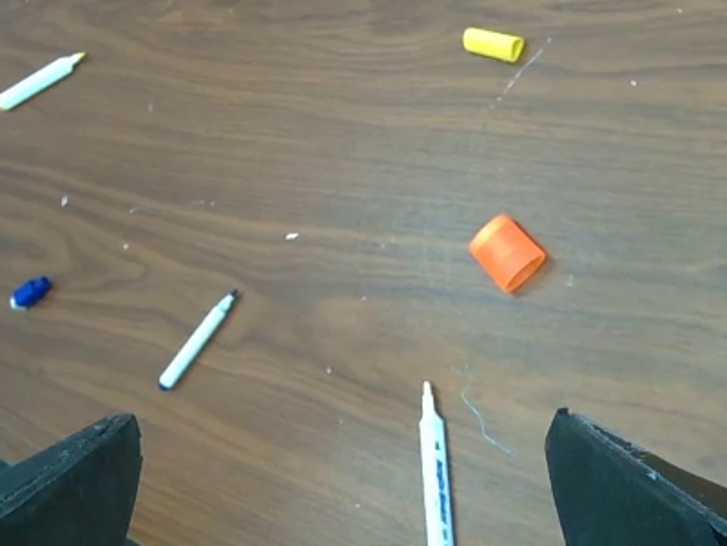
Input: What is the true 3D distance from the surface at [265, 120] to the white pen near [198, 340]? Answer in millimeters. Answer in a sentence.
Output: The distance from the surface at [265, 120] to the white pen near [198, 340] is 149 millimeters.
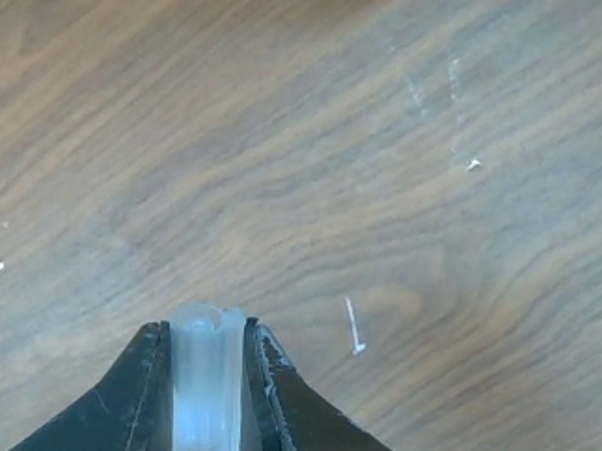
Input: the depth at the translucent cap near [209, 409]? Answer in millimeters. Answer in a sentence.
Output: Looking through the camera, the translucent cap near [209, 409] is about 149 millimeters away.
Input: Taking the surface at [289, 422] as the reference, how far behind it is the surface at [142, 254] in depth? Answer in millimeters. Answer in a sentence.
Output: The surface at [142, 254] is farther from the camera than the surface at [289, 422] by 248 millimeters.
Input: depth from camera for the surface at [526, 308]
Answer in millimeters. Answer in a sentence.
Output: Along the camera's viewing axis, the surface at [526, 308] is 302 millimeters out.
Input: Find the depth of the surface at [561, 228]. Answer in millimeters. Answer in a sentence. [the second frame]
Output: The surface at [561, 228] has a depth from the camera of 298 millimeters.
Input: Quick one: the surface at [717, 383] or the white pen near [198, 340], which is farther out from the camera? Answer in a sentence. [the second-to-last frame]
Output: Of the white pen near [198, 340] and the surface at [717, 383], the one farther from the camera is the white pen near [198, 340].
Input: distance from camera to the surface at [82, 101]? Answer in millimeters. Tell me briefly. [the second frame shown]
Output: The camera depth at the surface at [82, 101] is 344 millimeters.
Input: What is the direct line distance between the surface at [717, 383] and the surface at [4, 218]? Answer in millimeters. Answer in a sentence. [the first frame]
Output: The surface at [717, 383] and the surface at [4, 218] sit about 558 millimeters from each other.
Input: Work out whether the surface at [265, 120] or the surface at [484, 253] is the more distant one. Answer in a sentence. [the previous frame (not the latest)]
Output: Ranking the surface at [265, 120] and the surface at [484, 253] by depth, the farther comes out as the surface at [265, 120].
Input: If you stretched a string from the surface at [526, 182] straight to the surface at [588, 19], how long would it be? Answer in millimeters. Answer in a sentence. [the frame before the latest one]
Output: The direct distance between the surface at [526, 182] and the surface at [588, 19] works out to 86 millimeters.
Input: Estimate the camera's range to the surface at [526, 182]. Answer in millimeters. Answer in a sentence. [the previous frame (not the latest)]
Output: The range from the camera to the surface at [526, 182] is 373 millimeters.
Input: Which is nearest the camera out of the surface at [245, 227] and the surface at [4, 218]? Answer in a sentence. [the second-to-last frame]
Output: Of the surface at [245, 227] and the surface at [4, 218], the camera is closer to the surface at [245, 227].
